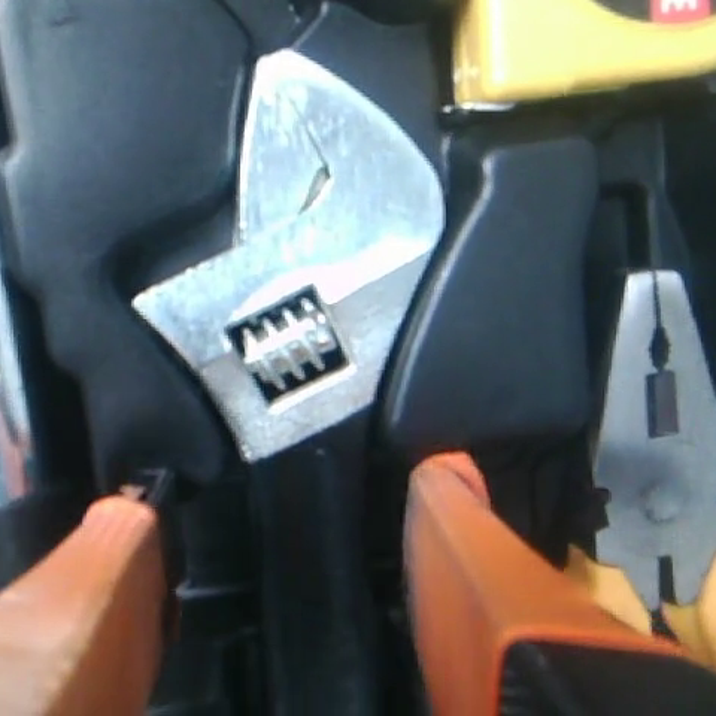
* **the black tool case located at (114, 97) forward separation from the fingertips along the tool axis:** 0.9 centimetres
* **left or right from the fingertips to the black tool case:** left
